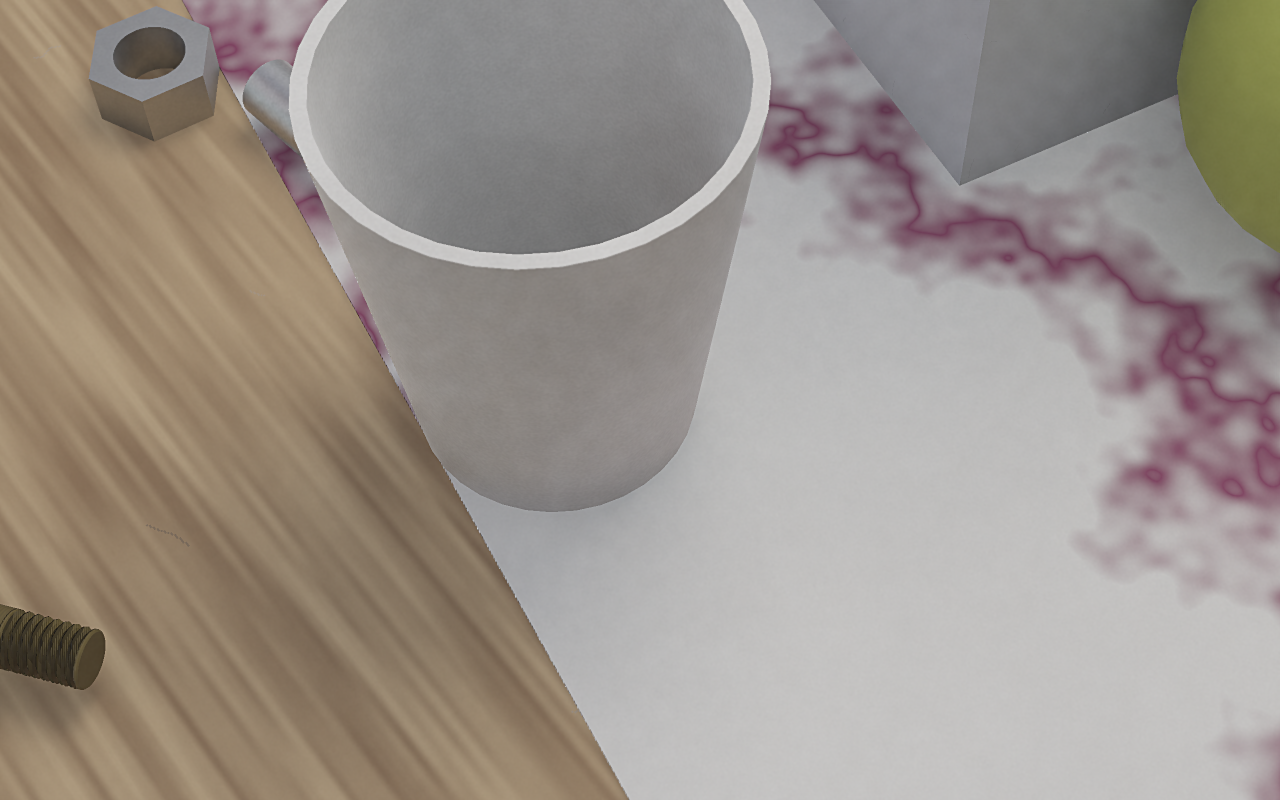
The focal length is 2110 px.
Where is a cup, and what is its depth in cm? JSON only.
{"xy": [534, 174], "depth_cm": 42.5}
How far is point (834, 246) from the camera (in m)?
0.458
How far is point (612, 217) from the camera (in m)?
0.430
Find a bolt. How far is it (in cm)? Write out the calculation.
Location: (50, 648)
Edge pixels: (39, 678), (55, 619)
Size in pixels = sqrt((55 - 39)^2 + (678 - 619)^2) = 61 px
Actual size: about 1.1 cm
Depth = focal length * actual size / size in pixels = 2110 * 1.1 / 61 = 38.0 cm
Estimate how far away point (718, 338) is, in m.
0.444
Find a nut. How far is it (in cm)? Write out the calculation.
Location: (144, 54)
Edge pixels: (95, 98), (214, 49)
Size in pixels = sqrt((214 - 95)^2 + (98 - 49)^2) = 129 px
Actual size: about 2.9 cm
Depth = focal length * actual size / size in pixels = 2110 * 2.9 / 129 = 47.4 cm
